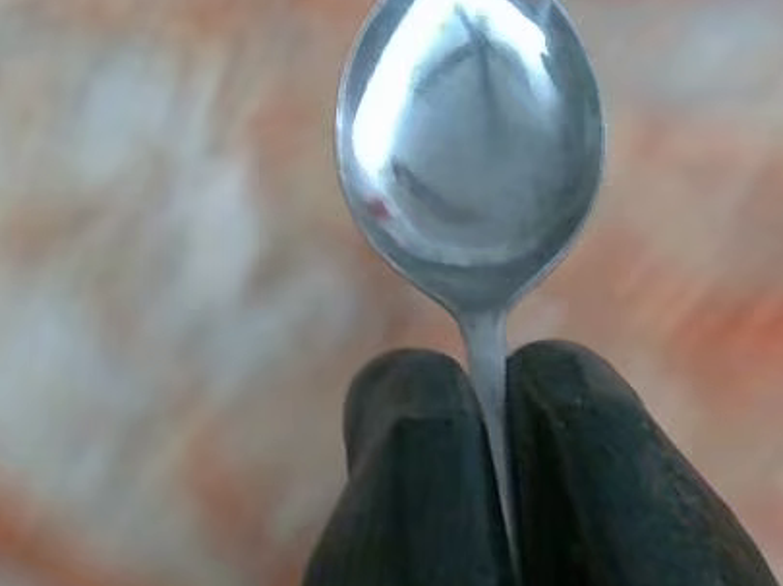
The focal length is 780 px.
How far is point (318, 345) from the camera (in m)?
0.172
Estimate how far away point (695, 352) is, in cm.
17.6
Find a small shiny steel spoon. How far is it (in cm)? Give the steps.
Pixel: (470, 124)
Opposite edges: (340, 176), (567, 246)
Apparent size = sqrt((567 - 340)**2 + (246 - 176)**2) = 238 px
True size ~ 3.6 cm
Distance = focal length * true size / apparent size = 780 * 3.6 / 238 = 11.8 cm
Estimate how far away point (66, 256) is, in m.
0.188
